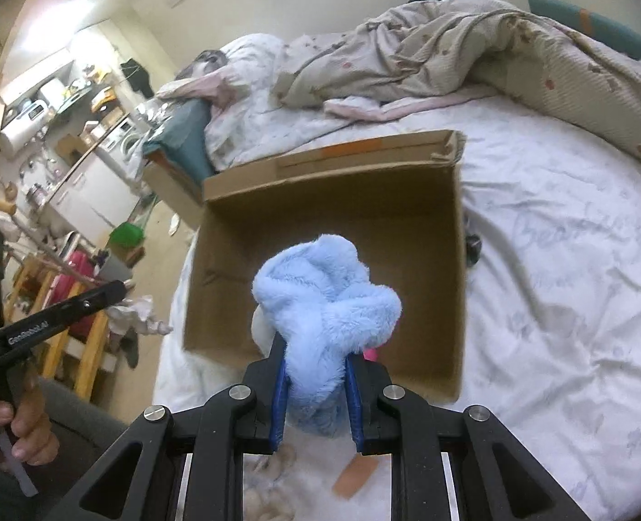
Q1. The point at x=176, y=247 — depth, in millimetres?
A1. 1583 mm

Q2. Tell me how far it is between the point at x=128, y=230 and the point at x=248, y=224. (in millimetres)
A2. 1974 mm

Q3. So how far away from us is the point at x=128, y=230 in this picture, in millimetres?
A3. 1788 mm

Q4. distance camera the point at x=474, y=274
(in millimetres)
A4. 298 mm

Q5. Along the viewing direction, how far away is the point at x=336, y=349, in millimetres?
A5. 97 mm

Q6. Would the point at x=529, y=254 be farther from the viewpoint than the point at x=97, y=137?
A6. no

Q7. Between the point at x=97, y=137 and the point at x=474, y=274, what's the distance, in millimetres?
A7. 3150 mm

